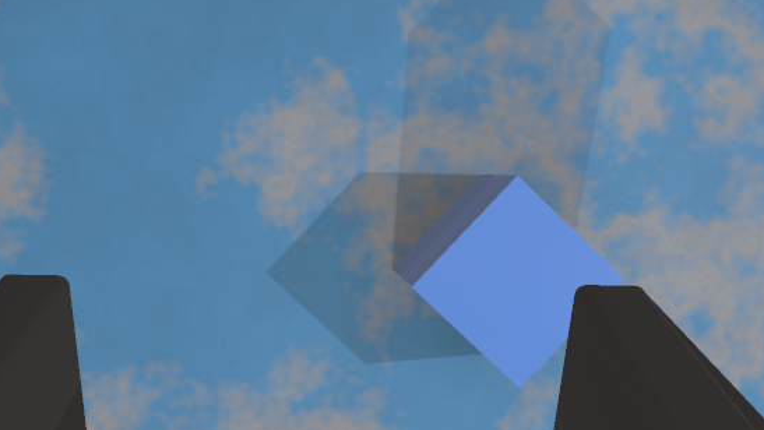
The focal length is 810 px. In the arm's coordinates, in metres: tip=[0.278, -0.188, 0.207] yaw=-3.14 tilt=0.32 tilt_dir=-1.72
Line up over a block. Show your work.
Block: at (504, 272)
Going straight down, the gripper lands at: (298, 253)
Gap right in the image ≈ 0.054 m
Gap up in the image ≈ 0.000 m
Image right, in the arm's axes = (cos(yaw), sin(yaw)) = (cos(-3.14), sin(-3.14)) = (-1.000, -0.002)
Image up, in the arm's axes = (-sin(yaw), cos(yaw)) = (0.002, -1.000)
Move = gap right × image right + gap up × image up = 0.054 × (-1.000, -0.002) + 0.000 × (0.002, -1.000) = (-0.054, 0.000) m
Goal = tip + move = (0.278, -0.188) + (-0.054, 0.000) = (0.224, -0.188) m
Length of the move = √((-0.054)² + 0.000²) = 0.054 m
Already lined up (within 0.02 m)? 0.054 ≥ 0.02, so no
